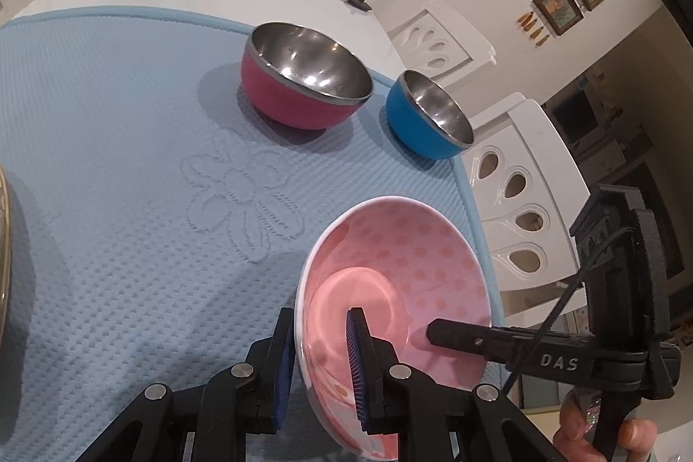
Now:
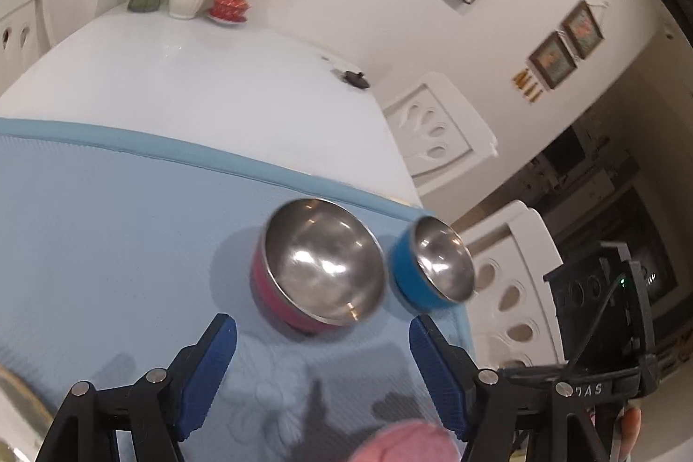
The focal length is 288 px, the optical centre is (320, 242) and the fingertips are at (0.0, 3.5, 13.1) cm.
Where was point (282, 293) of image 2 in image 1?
[268, 65]
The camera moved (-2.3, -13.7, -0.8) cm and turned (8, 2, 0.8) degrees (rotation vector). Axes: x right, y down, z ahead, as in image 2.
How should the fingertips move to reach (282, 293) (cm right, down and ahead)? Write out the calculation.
Match in image 1: (268, 65)
Lens distortion: too large to triangulate
Estimated depth ≈ 19.5 cm
Right of the camera = (x − centre x) × depth / focal length = (282 − 320) × 19.5 / 288 = -2.6 cm
Down from the camera = (y − centre y) × depth / focal length = (293 − 242) × 19.5 / 288 = 3.5 cm
From the fingertips = (right, down, depth) − fingertips = (-2.6, 3.5, 19.5) − (0.0, 3.5, 13.1) = (-2.6, 0.0, 6.4) cm
Between the fingers? no
